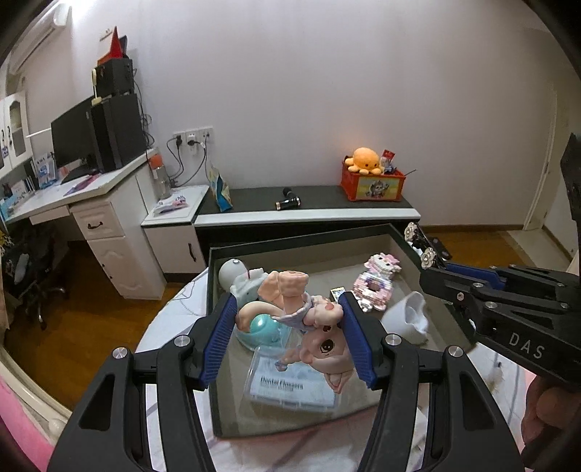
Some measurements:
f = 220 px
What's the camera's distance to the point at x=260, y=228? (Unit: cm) approximately 104.0 centimetres
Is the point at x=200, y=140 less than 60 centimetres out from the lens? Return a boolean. false
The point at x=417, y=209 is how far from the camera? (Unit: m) approximately 1.470 metres
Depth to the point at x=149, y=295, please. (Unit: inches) approximately 42.8 inches
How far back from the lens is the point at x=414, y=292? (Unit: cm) approximately 21.9 centimetres
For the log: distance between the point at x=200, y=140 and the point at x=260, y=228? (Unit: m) approximately 0.623 metres
